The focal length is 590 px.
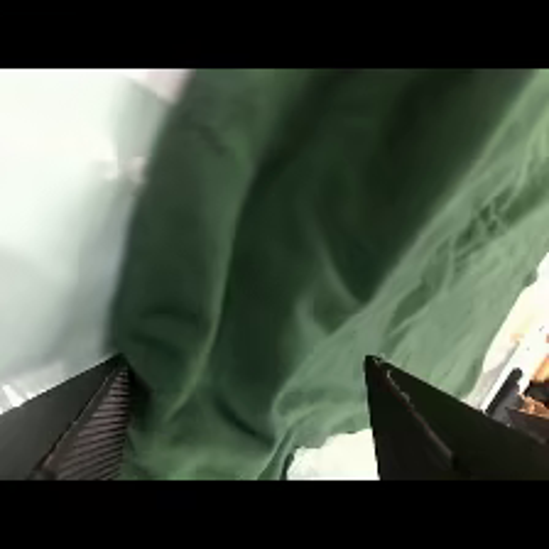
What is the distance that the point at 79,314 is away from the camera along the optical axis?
6.27 inches

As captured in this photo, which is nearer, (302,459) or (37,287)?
(37,287)

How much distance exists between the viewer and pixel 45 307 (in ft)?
0.490

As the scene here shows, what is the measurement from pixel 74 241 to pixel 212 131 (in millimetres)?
48

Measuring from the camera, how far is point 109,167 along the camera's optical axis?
0.470 ft

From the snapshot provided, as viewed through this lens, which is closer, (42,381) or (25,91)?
(25,91)

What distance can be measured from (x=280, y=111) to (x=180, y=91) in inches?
1.67

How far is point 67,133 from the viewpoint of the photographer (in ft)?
0.429

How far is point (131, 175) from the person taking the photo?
0.490 ft

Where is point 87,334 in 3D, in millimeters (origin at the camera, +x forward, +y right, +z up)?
(165, -47, -14)

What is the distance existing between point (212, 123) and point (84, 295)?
5.8 centimetres

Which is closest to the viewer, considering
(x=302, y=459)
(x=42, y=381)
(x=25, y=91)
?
(x=25, y=91)

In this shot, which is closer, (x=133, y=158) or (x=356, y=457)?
(x=133, y=158)

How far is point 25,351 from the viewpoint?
0.151m

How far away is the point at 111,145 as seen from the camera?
0.462ft

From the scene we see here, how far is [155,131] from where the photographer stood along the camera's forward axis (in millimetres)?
148

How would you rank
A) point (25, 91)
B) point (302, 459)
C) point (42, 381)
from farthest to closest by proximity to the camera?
point (302, 459) > point (42, 381) > point (25, 91)

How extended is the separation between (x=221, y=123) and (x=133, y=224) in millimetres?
37

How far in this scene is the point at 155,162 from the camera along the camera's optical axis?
0.153 metres

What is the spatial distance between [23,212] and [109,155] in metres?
0.024

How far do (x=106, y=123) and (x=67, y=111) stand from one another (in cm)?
1.1

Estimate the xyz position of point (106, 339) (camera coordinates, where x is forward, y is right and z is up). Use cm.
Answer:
(17.2, -4.4, -1.6)

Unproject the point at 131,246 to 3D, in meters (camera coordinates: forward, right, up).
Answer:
(0.162, -0.034, 0.010)
